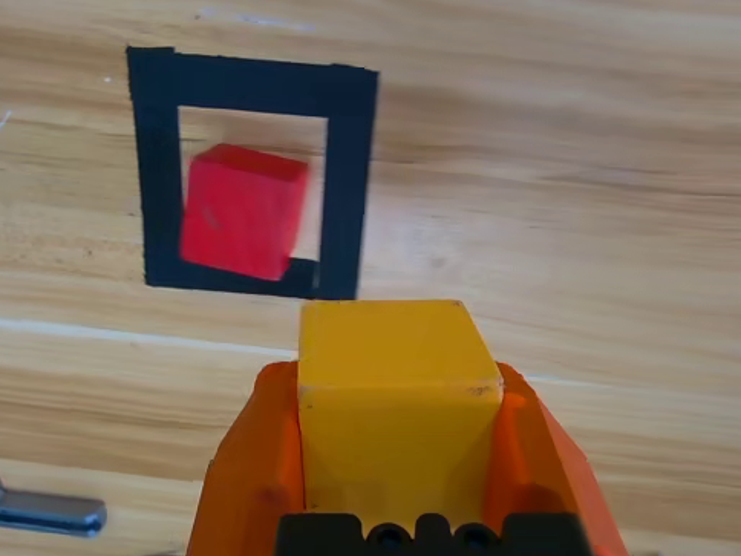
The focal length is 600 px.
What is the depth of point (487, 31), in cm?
22.8
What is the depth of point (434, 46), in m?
0.231
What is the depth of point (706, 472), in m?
0.315
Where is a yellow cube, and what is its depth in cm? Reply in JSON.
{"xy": [394, 406], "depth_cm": 11.9}
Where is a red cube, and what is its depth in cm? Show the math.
Position in the image: (242, 212)
Edge pixels: (228, 270), (254, 151)
Apparent size = sqrt((254 - 228)**2 + (270 - 151)**2) = 122 px
Actual size ~ 5.0 cm
Distance from the camera = focal length * actual size / apparent size = 600 * 5.0 / 122 = 24.6 cm
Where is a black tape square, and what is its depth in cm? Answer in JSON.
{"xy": [155, 167], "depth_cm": 26.1}
